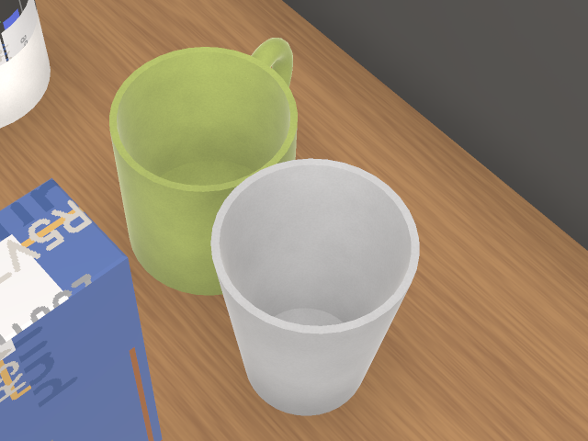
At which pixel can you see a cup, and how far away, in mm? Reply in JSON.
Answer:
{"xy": [312, 274], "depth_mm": 444}

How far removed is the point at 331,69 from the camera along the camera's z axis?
549 mm

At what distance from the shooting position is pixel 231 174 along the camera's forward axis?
503 mm

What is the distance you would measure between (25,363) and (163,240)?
177 mm

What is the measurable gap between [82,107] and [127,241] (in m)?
0.086

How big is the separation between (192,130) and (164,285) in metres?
0.074

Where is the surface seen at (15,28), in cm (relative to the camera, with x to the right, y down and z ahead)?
(-12.9, -8.9, 48.4)

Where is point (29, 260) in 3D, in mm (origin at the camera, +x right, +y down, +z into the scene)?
(-67, 10, 265)

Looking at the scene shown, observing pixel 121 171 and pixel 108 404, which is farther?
pixel 121 171

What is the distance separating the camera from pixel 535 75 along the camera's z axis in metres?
0.449

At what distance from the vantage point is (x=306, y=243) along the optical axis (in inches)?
16.89

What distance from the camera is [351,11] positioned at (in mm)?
530

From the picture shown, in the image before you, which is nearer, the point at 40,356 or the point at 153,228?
the point at 40,356

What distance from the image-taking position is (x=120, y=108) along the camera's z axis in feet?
1.414

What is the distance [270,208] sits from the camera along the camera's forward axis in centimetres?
40.6

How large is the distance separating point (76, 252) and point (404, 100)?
0.302m

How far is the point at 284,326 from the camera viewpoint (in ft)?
1.166

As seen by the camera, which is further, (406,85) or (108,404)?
(406,85)
